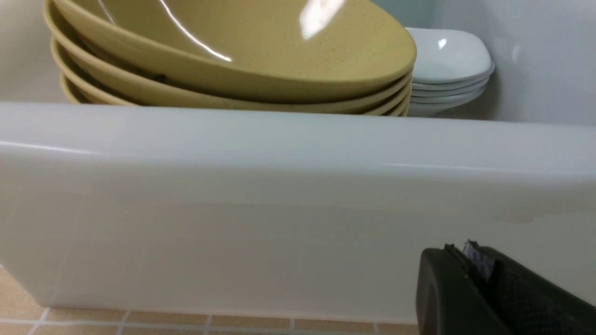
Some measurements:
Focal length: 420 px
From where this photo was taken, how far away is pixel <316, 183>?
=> Seen from the camera, pixel <316, 183> lies at a depth of 137 mm.
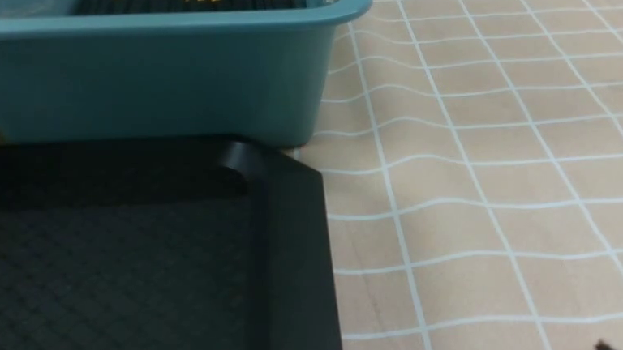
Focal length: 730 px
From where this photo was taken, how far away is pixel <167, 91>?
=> Seen from the camera, pixel <167, 91> lies at a depth of 381 mm.
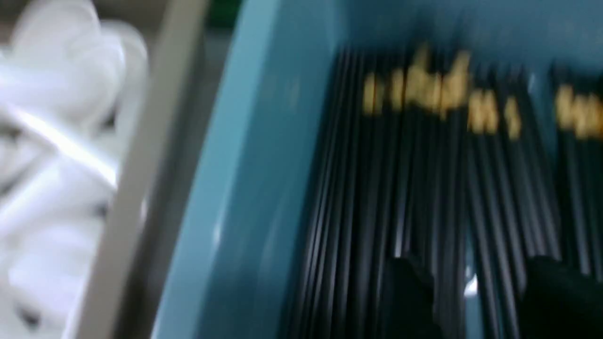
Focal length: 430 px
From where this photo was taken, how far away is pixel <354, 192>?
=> Seen from the camera, pixel <354, 192> lies at a depth of 225 mm.
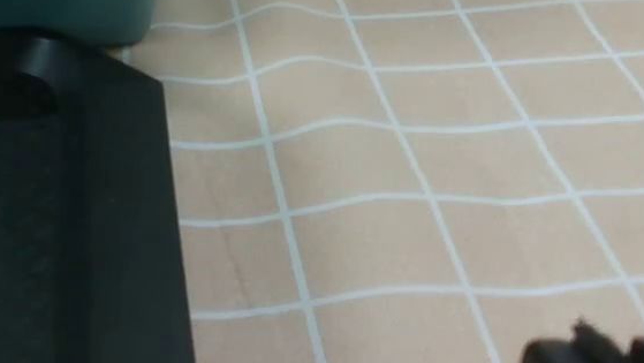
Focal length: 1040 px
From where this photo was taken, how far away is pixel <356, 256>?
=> Seen from the camera, pixel <356, 256> lies at a depth of 325 mm.
